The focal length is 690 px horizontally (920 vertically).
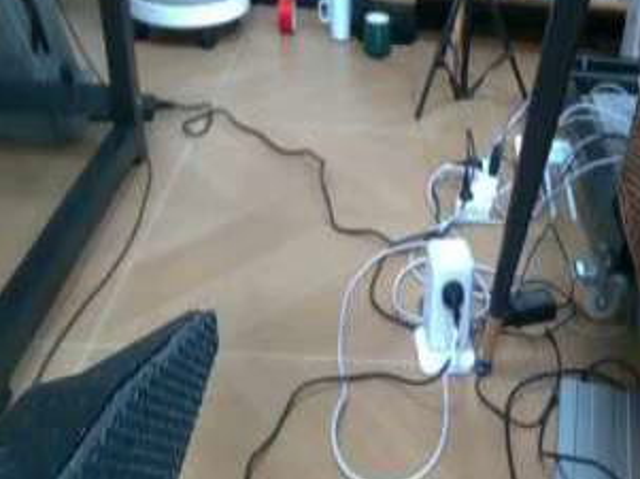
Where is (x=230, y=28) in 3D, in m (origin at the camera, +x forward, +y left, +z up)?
(2.444, 0.282, 0.523)

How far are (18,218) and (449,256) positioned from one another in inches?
37.36

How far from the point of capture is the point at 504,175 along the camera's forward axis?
1.666 m

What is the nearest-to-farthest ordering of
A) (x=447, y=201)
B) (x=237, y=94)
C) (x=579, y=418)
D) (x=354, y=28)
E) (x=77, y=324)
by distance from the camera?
(x=579, y=418), (x=77, y=324), (x=447, y=201), (x=237, y=94), (x=354, y=28)

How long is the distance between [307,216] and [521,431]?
0.665m

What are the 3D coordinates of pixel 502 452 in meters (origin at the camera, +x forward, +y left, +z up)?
(1.036, -0.289, -0.251)

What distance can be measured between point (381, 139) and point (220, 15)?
72.2cm

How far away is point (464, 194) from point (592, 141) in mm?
300

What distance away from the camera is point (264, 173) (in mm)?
1709

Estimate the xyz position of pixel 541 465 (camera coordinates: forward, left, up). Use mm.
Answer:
(1012, -345, -262)

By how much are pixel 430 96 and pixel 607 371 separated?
103.9 centimetres

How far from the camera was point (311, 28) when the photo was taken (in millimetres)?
2464

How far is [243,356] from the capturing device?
1.222m

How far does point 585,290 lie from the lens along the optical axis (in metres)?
1.269

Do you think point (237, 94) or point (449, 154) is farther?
point (237, 94)

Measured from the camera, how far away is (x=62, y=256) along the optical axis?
133.6 centimetres

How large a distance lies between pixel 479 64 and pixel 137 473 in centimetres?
224.6

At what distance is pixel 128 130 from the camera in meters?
1.677

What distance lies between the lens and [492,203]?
1563mm

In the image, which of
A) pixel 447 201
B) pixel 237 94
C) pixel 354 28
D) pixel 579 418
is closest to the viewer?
pixel 579 418

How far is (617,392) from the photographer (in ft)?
3.439

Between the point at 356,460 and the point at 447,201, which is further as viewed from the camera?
the point at 447,201

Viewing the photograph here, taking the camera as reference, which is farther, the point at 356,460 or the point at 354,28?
the point at 354,28
